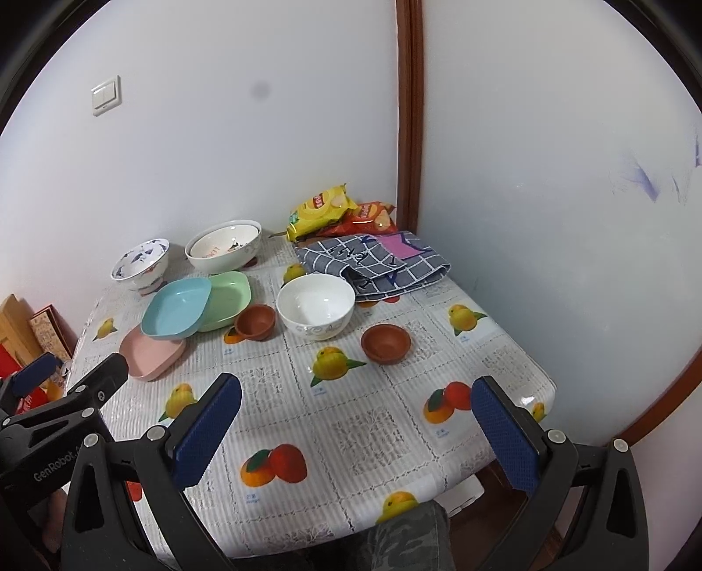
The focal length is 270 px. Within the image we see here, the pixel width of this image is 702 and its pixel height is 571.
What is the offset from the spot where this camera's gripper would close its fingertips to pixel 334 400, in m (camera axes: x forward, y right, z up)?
(0.216, -0.032, -0.099)

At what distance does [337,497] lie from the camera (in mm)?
245

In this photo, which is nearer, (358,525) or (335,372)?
(358,525)

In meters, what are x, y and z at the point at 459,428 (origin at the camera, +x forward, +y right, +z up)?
(0.307, 0.134, -0.169)

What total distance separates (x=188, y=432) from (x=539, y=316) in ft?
1.960

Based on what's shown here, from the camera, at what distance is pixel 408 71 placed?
1.767 ft

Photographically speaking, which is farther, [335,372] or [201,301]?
[201,301]

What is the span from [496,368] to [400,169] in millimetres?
638

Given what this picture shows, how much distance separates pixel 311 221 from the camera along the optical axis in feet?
2.050

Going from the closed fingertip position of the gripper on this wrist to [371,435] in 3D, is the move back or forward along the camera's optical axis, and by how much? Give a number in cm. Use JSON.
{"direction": "forward", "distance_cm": 17.8}

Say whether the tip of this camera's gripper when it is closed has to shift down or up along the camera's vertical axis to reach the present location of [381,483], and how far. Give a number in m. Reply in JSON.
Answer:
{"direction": "down", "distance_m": 0.175}

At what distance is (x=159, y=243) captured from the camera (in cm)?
57.0

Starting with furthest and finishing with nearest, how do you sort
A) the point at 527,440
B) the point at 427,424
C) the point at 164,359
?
the point at 164,359
the point at 427,424
the point at 527,440

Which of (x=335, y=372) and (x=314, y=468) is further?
(x=335, y=372)

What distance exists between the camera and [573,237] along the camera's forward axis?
0.354m

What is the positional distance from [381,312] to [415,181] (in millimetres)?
486

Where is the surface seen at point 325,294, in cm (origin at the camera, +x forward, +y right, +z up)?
(46.4, -5.4, 0.8)

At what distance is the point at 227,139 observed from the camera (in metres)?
0.535

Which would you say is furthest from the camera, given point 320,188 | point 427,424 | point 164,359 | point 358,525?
point 320,188

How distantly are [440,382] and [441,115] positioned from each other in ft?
2.074

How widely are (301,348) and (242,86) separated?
62.9 cm

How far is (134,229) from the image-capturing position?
0.537 meters

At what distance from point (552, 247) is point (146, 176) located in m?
0.936

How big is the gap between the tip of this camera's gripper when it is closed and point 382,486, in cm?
21.9

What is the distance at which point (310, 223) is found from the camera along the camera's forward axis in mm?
627

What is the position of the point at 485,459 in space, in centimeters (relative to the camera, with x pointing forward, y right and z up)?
(27.7, 16.7, -20.7)

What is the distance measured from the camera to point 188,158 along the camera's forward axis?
0.516 m
